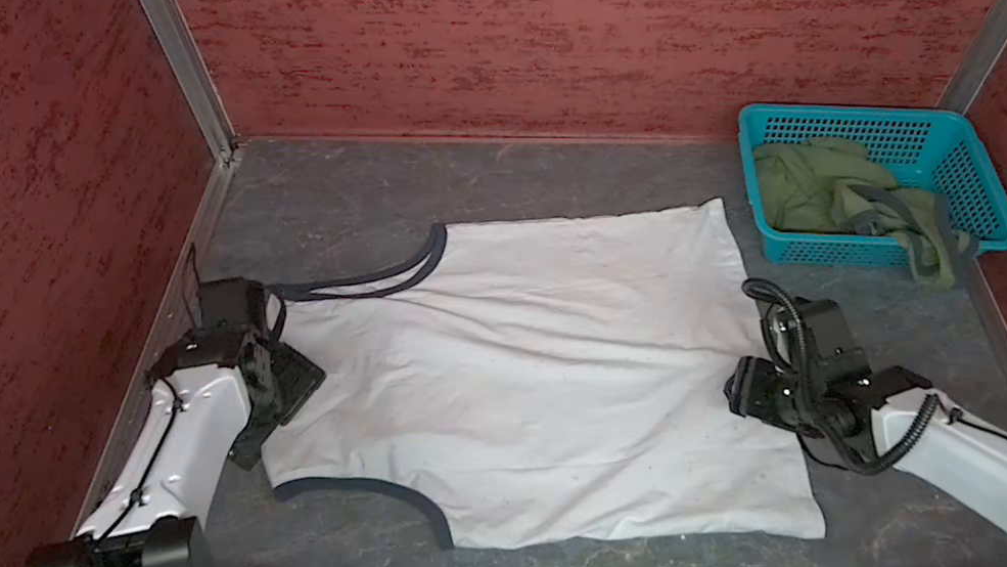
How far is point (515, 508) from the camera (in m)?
0.853
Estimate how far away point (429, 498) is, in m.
0.856
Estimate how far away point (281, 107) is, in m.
1.217
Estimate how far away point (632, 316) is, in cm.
103.0
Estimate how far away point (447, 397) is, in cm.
94.0
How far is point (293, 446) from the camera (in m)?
0.883
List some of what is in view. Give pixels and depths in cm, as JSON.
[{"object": "white tank top", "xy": [559, 381], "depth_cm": 96.2}]
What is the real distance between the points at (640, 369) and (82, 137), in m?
0.748
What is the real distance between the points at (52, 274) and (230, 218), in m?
0.310
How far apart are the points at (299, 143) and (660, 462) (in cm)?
77.2
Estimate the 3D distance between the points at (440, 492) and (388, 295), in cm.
29.1
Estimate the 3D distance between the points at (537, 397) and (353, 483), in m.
0.243
